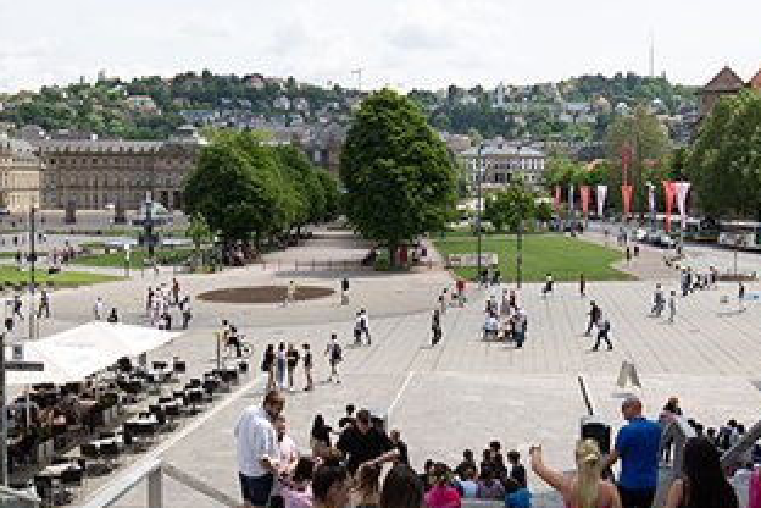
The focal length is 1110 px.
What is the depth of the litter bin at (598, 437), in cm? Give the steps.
Endpoints: (580, 420), (610, 445)
Actual span ≈ 37.4 cm
Apparent span = √((610 - 580)² + (445 - 420)²) = 39 px
Depth = focal length · actual span / apparent span = 1110 · 37.4 / 39 = 1064.5 cm
